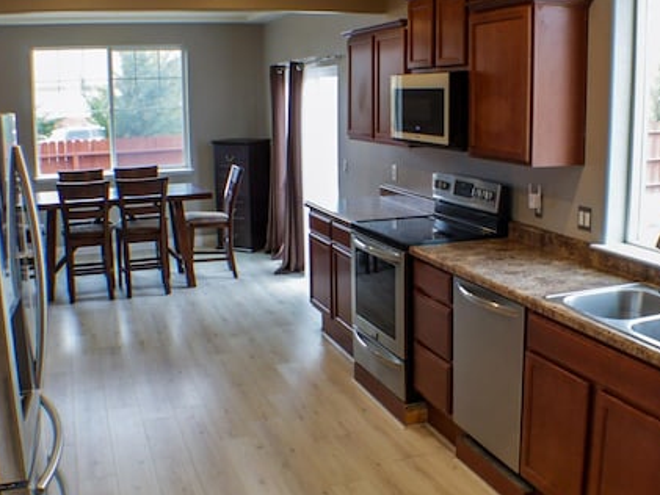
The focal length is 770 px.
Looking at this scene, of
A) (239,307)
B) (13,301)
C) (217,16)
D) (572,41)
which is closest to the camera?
(13,301)

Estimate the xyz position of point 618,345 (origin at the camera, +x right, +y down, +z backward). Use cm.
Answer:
(92, 31, -240)

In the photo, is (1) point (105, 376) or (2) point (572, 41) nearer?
(2) point (572, 41)

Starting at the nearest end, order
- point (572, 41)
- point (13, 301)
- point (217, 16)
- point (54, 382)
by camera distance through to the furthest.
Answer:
point (13, 301) → point (572, 41) → point (54, 382) → point (217, 16)

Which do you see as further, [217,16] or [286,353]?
[217,16]

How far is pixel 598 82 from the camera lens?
10.7ft

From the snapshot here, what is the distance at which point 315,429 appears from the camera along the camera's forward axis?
394cm

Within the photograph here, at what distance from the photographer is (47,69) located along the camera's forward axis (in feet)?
27.3

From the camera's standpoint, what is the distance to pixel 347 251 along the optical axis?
185 inches

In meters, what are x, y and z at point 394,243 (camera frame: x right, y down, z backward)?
(0.33, -0.02, -3.90)

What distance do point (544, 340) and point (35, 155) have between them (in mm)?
6856

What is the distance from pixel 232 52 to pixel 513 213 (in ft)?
18.3

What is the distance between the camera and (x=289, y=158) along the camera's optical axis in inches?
290

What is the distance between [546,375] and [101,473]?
205cm

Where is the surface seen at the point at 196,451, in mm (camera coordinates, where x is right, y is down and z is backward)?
(-631, 975, -3761)

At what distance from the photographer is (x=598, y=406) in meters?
2.56

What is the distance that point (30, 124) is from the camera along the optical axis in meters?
8.27

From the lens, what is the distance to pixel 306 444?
149 inches

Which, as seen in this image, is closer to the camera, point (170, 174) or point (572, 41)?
point (572, 41)

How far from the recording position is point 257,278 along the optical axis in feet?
23.6

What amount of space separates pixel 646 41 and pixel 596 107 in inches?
13.3

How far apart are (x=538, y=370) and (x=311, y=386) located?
192cm

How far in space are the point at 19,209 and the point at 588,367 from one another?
6.13ft
